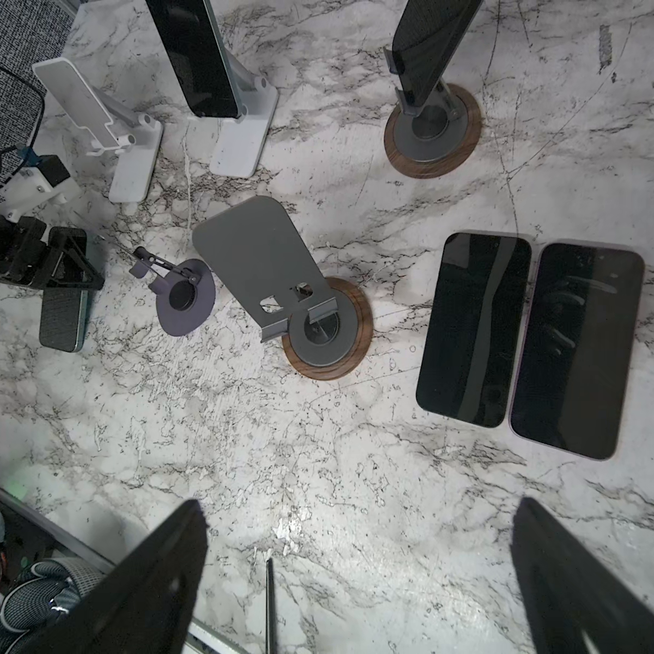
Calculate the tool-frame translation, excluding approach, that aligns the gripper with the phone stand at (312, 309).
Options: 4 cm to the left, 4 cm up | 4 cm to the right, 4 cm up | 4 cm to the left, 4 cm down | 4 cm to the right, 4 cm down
4 cm to the left, 4 cm down
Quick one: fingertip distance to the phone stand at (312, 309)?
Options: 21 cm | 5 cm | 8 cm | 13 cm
21 cm
